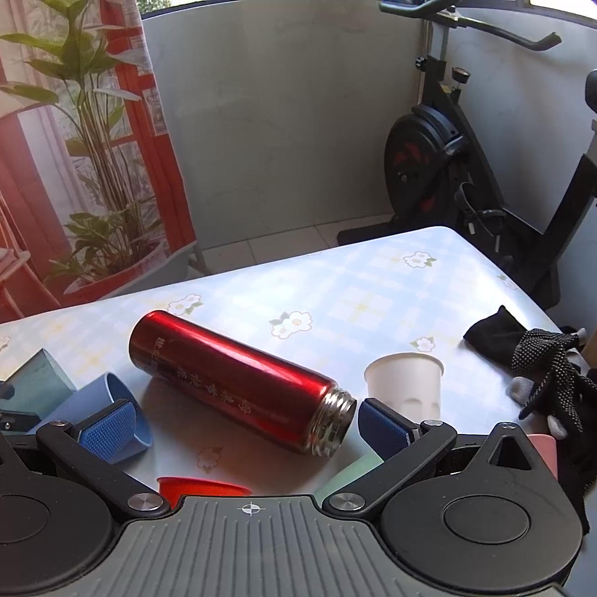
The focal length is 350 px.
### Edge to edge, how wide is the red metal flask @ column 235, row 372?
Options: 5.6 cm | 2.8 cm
5.6 cm

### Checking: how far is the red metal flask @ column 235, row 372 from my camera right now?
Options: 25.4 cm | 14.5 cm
25.4 cm

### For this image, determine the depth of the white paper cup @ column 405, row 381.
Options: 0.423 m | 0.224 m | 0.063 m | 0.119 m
0.224 m

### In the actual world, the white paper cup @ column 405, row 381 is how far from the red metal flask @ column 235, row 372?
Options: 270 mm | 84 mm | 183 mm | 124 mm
124 mm

